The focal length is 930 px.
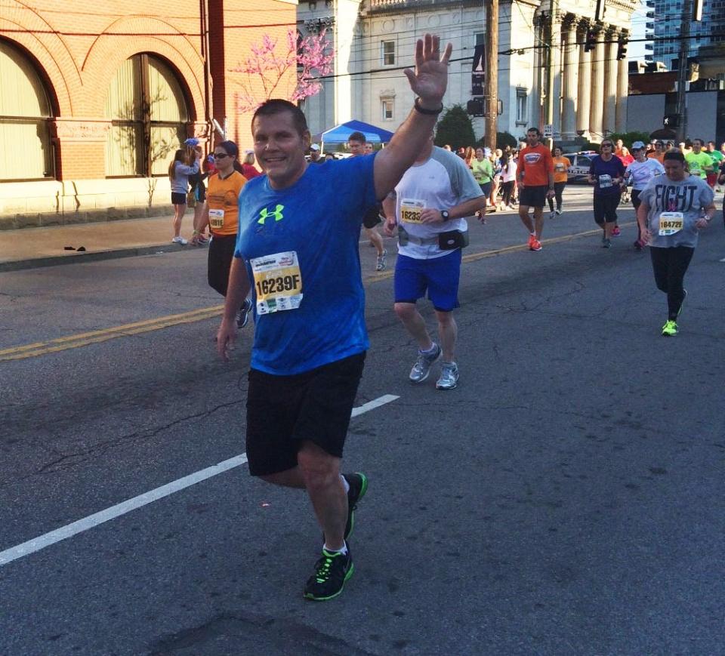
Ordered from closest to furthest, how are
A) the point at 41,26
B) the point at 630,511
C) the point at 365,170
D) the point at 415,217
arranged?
the point at 365,170, the point at 630,511, the point at 415,217, the point at 41,26

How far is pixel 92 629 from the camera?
10.9 ft

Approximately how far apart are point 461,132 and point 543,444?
171 feet

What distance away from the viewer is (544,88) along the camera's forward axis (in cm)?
6156

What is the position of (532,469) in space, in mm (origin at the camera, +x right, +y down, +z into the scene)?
(933, 774, 5086)

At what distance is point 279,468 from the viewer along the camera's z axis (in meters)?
3.59

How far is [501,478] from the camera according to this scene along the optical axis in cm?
495

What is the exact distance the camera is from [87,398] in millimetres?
6504

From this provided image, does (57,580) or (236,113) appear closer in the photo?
(57,580)

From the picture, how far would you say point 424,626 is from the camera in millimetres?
3365

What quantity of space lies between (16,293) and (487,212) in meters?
17.0

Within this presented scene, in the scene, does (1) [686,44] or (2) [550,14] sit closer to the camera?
(1) [686,44]

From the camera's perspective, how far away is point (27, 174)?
21.0m

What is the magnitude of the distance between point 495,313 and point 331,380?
6.56 meters

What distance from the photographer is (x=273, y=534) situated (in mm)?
4176

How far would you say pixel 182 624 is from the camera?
3369mm

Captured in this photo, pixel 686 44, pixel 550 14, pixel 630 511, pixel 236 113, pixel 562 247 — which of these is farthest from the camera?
pixel 550 14

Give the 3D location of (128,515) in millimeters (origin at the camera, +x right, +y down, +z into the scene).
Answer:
(-1114, 890, 4410)

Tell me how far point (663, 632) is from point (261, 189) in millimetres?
2236

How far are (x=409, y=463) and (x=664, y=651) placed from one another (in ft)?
7.02

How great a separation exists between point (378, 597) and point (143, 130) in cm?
2178

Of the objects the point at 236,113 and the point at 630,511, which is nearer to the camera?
the point at 630,511

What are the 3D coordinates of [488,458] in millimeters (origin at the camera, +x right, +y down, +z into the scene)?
(712, 740, 5254)
